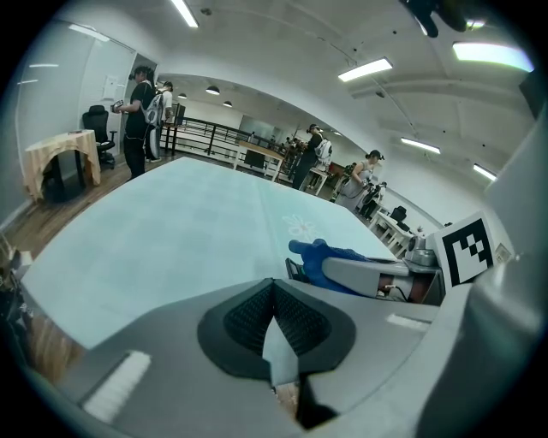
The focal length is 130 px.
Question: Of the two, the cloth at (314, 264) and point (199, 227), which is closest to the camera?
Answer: The cloth at (314, 264).

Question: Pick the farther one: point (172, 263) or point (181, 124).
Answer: Point (181, 124).

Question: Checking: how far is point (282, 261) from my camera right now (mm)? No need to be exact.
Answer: 269 millimeters.

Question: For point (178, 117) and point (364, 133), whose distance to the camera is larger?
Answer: Point (364, 133).

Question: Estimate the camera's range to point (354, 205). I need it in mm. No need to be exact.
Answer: 2204 millimeters.

